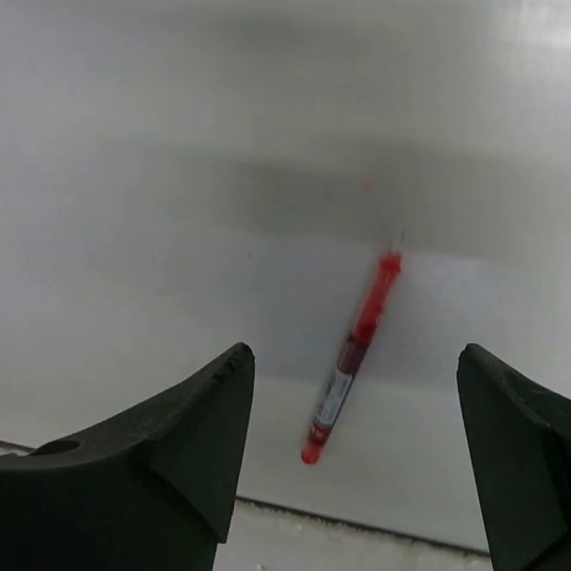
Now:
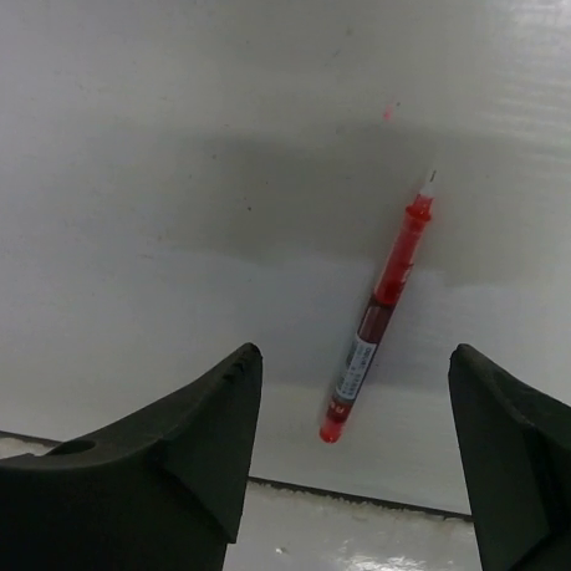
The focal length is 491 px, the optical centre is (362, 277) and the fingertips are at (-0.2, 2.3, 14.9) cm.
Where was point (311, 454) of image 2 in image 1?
[292, 475]
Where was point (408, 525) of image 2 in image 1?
[379, 547]
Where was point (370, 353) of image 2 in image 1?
[347, 384]
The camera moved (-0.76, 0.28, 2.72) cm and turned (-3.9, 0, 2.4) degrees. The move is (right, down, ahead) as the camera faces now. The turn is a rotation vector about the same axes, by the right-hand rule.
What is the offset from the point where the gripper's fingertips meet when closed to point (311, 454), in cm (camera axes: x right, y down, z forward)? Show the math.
Match in image 1: (292, 475)
Lens distortion: small
With the camera's turn undone = (292, 475) rotated by (3.9, 0, -2.4) degrees = (301, 440)
Parallax in y = 440 − 454 = -14 px
Pixels from centre = 440 − 277 = 163 px
Depth = (focal length × move down − pixels from centre × move ahead) ÷ parallax = (491 × 0.28 − 163 × 2.72) ÷ (-14) = (137.48 − 443.36) ÷ (-14) = -305.88 ÷ (-14) = 21.8 cm
Right of the camera = (x − centre x) × depth ÷ focal length = (311 − 362) × 21.8 ÷ 491 = -2.3 cm
Down from the camera = (y − centre y) × depth ÷ focal length = (454 − 277) × 21.8 ÷ 491 = 7.9 cm
Offset = (right, down, depth) − fingertips = (-2.3, 7.9, 21.8) − (-0.2, 2.3, 14.9) = (-2.1, 5.6, 6.9) cm
Between the fingers? no
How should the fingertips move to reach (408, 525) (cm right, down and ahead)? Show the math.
Match in image 1: (379, 547)
Lens distortion: small
With the camera's turn undone = (379, 547) rotated by (3.9, 0, -2.4) degrees = (389, 504)
Parallax in y = 504 − 525 = -21 px
Pixels from centre = 504 − 277 = 227 px
Depth = (focal length × move down − pixels from centre × move ahead) ÷ parallax = (491 × 0.28 − 227 × 2.72) ÷ (-21) = (137.48 − 617.44) ÷ (-21) = -479.96 ÷ (-21) = 22.9 cm
Right of the camera = (x − centre x) × depth ÷ focal length = (408 − 362) × 22.9 ÷ 491 = 2.1 cm
Down from the camera = (y − centre y) × depth ÷ focal length = (525 − 277) × 22.9 ÷ 491 = 11.6 cm
Offset = (right, down, depth) − fingertips = (2.1, 11.6, 22.9) − (-0.2, 2.3, 14.9) = (2.3, 9.3, 8.0) cm
Between the fingers? no
